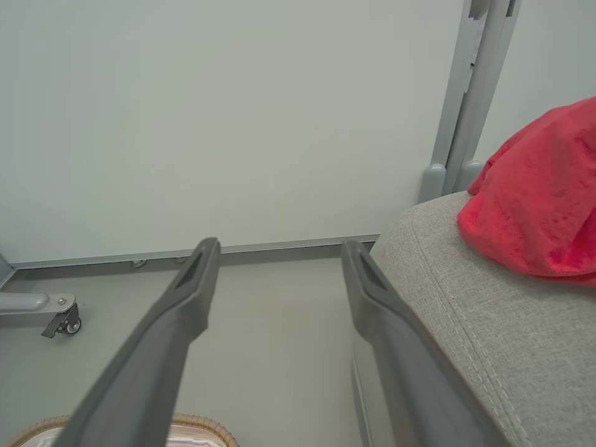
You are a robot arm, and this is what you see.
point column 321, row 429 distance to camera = 45.1 cm.
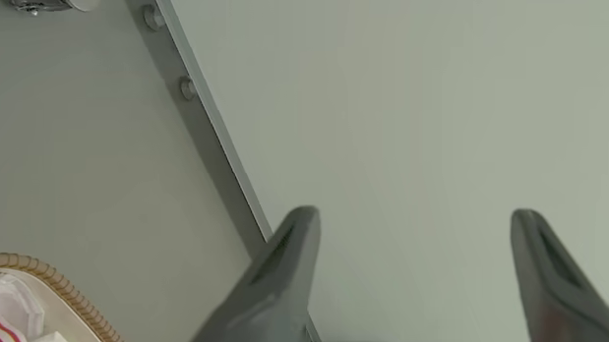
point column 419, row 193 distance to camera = 70.2 cm.
